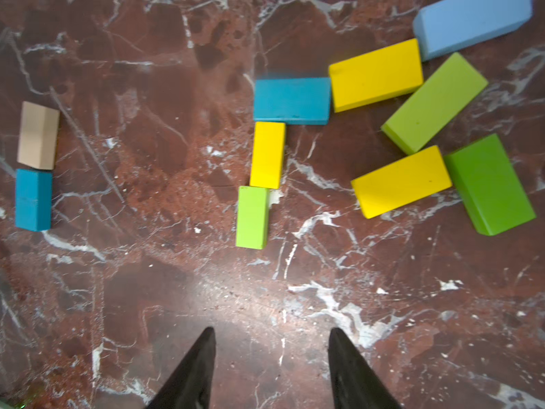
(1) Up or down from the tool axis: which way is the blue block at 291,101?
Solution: up
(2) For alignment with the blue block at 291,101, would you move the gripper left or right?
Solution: right
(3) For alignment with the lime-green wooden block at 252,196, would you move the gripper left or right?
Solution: left
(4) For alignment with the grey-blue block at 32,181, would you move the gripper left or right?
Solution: left
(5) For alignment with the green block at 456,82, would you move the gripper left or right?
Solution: right
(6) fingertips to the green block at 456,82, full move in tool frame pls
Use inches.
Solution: right by 4.9 / up by 3.5 / forward by 4.5
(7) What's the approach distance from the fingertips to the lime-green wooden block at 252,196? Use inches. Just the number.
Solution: 4.6
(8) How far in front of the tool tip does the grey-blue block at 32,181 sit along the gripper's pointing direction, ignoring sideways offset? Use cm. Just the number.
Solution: 16.1
